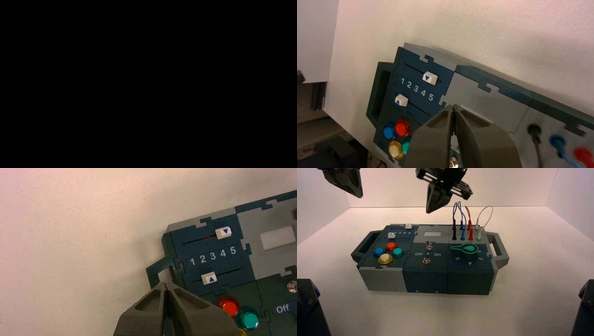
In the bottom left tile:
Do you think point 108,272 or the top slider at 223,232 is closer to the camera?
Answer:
The top slider at 223,232, it seems.
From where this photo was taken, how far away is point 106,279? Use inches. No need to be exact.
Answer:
I'd say 14in.
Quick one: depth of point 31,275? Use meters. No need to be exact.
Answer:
Looks like 0.35m.
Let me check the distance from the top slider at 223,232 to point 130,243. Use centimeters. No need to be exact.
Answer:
About 17cm.
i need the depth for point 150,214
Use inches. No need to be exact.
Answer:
About 14in.
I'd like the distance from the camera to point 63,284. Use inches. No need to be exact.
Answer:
About 14in.
